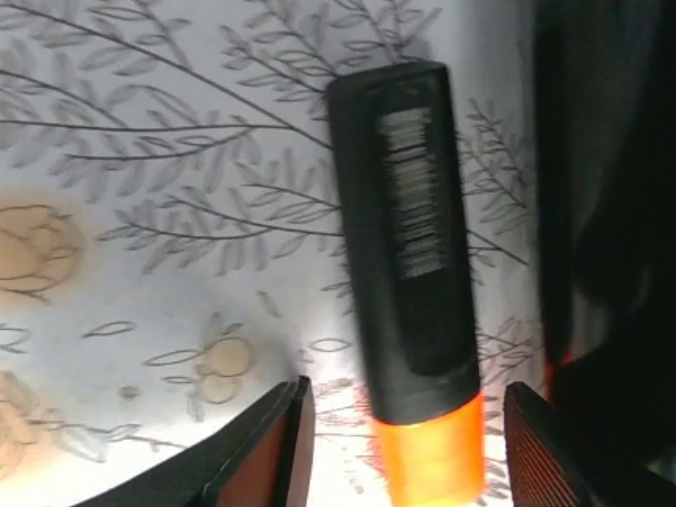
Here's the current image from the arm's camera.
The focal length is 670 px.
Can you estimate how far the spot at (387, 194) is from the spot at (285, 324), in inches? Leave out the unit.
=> 1.5
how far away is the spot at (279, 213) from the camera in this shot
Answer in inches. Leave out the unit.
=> 5.2
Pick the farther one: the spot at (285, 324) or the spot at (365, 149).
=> spot at (285, 324)
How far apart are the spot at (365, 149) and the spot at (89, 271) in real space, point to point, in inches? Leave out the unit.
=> 2.1
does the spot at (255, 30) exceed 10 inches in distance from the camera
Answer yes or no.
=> No
